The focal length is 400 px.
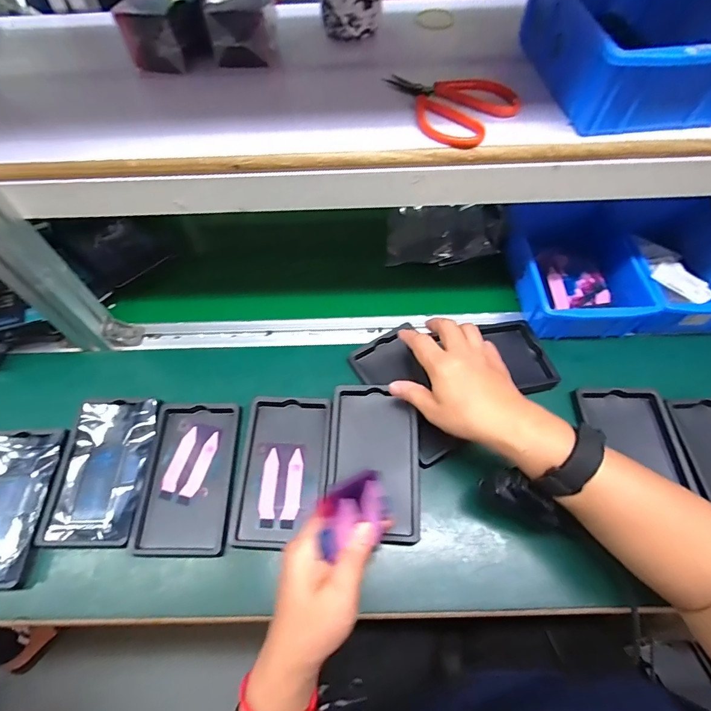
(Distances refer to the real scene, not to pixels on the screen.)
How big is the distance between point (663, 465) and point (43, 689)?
1263 mm

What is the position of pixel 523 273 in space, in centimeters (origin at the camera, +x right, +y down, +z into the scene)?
(21.3, -10.3, 52.8)

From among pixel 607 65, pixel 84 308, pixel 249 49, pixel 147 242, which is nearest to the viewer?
pixel 607 65

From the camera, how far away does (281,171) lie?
0.353 meters

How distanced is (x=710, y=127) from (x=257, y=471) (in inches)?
20.63

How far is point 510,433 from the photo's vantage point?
0.336 metres

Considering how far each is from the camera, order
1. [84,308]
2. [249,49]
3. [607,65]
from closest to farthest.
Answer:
[607,65] < [249,49] < [84,308]

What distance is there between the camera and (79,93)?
0.491m

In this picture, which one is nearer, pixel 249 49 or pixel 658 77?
pixel 658 77

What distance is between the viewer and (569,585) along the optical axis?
0.373 m

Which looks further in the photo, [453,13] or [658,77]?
[453,13]

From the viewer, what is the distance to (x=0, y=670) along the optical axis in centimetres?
82.4

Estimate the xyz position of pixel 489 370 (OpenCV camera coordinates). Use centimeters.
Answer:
(12.1, 1.4, 37.1)

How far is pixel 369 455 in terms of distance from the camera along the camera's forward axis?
42.9cm

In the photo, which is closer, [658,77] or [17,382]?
[658,77]

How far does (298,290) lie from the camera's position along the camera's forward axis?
0.802 m

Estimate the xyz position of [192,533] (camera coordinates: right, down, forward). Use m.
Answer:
(-0.163, 0.178, 0.391)

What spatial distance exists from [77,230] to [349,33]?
46.5cm

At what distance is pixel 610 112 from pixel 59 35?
23.59 inches

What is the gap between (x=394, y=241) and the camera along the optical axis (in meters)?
0.611

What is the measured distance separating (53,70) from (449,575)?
714mm

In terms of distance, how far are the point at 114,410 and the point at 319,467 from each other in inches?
9.79

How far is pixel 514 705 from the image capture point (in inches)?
11.84
